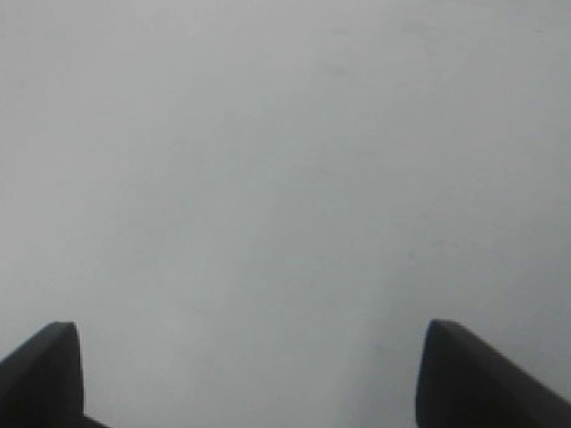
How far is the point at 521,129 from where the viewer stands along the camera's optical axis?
13.46 inches

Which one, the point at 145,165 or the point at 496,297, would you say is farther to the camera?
the point at 145,165

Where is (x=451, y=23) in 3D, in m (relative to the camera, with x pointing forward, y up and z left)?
(0.360, 0.108, -0.093)

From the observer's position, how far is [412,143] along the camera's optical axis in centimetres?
34.4

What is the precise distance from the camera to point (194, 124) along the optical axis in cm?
35.7

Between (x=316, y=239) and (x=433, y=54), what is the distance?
4.90 inches

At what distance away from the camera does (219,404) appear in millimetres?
317

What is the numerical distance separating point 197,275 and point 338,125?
11.4 cm

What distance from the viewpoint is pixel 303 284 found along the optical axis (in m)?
0.33

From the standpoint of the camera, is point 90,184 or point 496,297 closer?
point 496,297

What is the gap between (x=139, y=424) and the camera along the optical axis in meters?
0.32

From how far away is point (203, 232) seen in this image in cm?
34.0

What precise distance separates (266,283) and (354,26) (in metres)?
0.16

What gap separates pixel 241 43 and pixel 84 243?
147 millimetres

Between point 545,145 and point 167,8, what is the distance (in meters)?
0.23

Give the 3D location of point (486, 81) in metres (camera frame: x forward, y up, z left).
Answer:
(0.350, 0.072, -0.109)

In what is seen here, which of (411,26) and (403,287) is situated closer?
(403,287)

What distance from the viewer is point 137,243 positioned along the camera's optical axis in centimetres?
34.2

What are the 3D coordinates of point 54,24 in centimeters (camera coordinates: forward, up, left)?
(38.1, 11.8, 14.3)

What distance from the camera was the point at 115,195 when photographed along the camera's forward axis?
0.35 meters

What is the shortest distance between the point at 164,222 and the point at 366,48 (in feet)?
0.50
